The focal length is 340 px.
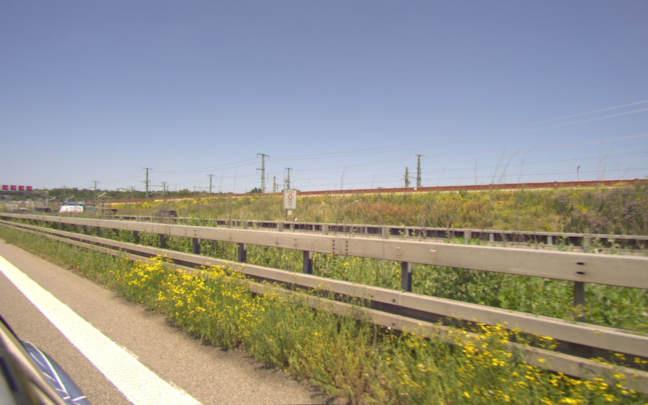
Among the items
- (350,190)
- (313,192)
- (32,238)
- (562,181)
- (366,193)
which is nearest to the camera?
(32,238)

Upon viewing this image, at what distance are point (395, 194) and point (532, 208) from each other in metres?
15.4

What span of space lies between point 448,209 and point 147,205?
71.1 meters

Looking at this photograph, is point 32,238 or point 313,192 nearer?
point 32,238

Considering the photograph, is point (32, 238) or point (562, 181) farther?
point (562, 181)

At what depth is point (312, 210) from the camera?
3662 cm

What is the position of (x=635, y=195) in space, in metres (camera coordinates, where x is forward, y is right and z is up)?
(20.70, 19.43, 0.34)

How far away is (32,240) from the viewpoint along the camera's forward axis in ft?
38.7

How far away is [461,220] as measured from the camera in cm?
2485

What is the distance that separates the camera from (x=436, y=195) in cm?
3321

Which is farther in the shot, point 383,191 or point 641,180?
point 383,191

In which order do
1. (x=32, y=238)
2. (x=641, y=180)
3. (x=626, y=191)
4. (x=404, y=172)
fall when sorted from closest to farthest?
1. (x=32, y=238)
2. (x=626, y=191)
3. (x=641, y=180)
4. (x=404, y=172)

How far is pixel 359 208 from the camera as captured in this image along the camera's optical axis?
32.4 meters

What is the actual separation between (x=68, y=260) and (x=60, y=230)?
14.2 ft

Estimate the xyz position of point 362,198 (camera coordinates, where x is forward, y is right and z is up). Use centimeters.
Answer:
(3830, 493, 30)

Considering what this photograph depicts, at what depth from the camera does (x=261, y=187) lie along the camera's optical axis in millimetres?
72306

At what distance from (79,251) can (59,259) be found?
66cm

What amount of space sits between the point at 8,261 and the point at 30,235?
151 inches

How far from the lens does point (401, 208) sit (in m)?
29.7

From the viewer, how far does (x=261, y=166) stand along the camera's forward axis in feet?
237

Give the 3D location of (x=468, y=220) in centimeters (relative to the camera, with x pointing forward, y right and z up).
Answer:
(2460, 1091, -138)

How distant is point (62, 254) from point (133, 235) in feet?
9.87

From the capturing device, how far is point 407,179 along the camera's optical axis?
67.0 m
